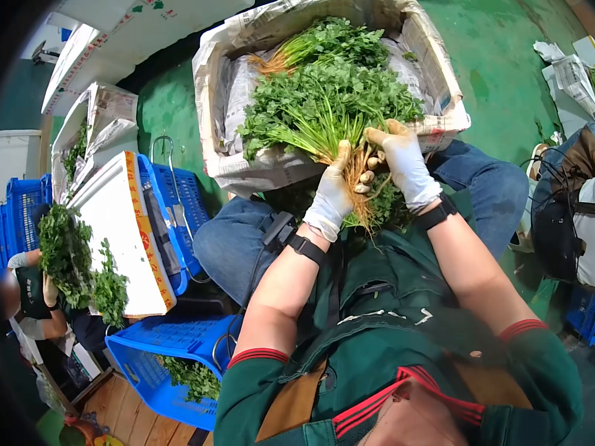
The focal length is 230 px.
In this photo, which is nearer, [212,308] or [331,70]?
[331,70]

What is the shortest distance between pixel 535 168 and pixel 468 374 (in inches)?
37.58

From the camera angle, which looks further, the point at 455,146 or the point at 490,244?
the point at 455,146

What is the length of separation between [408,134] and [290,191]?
0.504 metres

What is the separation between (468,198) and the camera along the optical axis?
1.137 feet

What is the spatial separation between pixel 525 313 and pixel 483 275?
87 mm

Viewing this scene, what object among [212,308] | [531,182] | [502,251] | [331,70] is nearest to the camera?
[502,251]

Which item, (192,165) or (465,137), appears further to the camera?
(192,165)

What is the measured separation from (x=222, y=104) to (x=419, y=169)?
0.515 meters

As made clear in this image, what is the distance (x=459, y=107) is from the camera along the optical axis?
0.359 metres

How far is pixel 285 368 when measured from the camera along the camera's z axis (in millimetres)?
196

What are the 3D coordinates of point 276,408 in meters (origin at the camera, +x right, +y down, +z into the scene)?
(-0.024, 0.159, 0.150)

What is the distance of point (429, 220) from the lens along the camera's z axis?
0.936ft

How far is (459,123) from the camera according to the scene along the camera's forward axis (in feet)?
1.197

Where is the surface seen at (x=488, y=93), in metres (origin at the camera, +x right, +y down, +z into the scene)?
(0.726, -0.531, 0.551)

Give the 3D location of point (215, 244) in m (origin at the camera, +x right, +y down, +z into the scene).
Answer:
(-0.134, 0.034, 0.355)

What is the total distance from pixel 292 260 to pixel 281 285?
41mm

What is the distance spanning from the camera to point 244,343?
0.252m

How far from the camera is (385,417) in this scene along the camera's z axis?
121 mm

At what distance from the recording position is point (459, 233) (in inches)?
9.94

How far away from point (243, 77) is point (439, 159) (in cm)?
59.6

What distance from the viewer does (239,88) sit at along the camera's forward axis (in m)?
0.517

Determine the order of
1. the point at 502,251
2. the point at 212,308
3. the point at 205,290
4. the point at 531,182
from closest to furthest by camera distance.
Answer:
the point at 502,251, the point at 531,182, the point at 205,290, the point at 212,308
